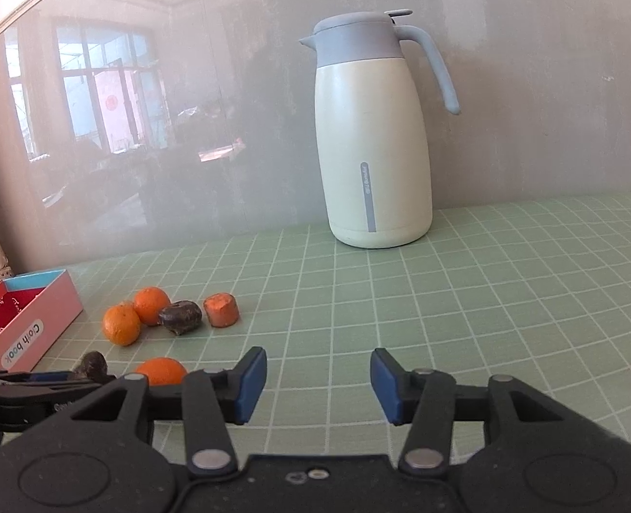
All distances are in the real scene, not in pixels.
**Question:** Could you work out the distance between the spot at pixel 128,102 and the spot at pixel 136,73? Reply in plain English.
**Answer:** Measured in 3D, the distance from the spot at pixel 128,102 to the spot at pixel 136,73 is 4.8 cm.

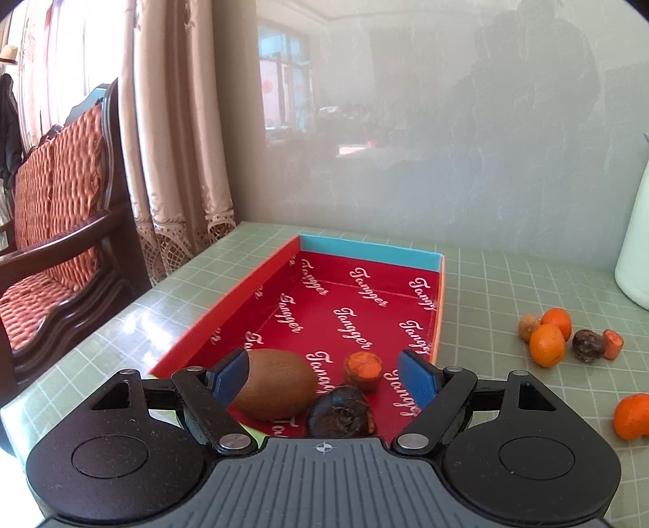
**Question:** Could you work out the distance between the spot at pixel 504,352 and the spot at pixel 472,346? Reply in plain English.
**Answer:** Measured in 3D, the distance from the spot at pixel 504,352 to the spot at pixel 472,346 is 3.3 cm.

